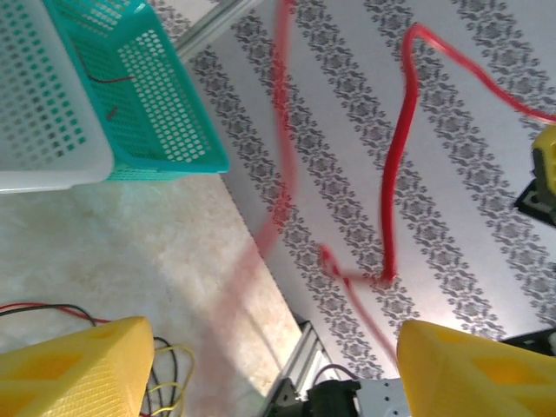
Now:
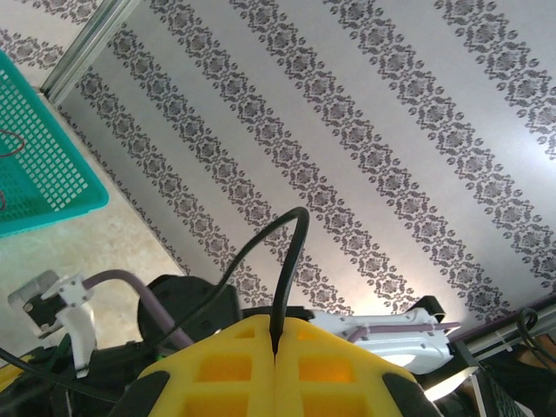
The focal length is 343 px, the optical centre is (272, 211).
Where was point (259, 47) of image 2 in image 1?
[384, 51]
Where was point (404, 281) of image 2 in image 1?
[488, 307]
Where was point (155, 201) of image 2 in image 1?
[243, 183]
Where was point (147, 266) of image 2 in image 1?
[235, 241]
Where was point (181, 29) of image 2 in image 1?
[308, 22]
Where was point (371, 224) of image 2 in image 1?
[464, 242]
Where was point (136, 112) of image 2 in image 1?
[244, 94]
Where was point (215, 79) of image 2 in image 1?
[332, 75]
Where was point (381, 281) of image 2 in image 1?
[463, 302]
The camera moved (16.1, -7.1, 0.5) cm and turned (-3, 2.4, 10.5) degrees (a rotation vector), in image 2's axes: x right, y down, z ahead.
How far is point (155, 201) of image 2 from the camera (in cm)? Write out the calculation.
In image 1: (243, 183)
Lens distortion: small
Without the rotation = (243, 183) rotated by (3, -2.4, -10.5) degrees = (222, 172)
Parallax in x = 222 − 155 = 67 px
Pixels from centre = 222 − 272 = -50 px
Depth = (focal length × move right − pixels from centre × move ahead) ÷ parallax = (343 × 16.1 − (-50) × 0.5) ÷ 67 = (5522.3 − (-25)) ÷ 67 = 5547.3 ÷ 67 = 82.8 cm
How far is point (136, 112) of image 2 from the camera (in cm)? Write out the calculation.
In image 1: (244, 94)
Lens distortion: small
Without the rotation = (244, 94) rotated by (3, -2.4, -10.5) degrees = (206, 82)
Parallax in x = 206 − 136 = 70 px
Pixels from centre = 206 − 272 = -66 px
Depth = (focal length × move right − pixels from centre × move ahead) ÷ parallax = (343 × 16.1 − (-66) × 0.5) ÷ 70 = (5522.3 − (-33)) ÷ 70 = 5555.3 ÷ 70 = 79.4 cm
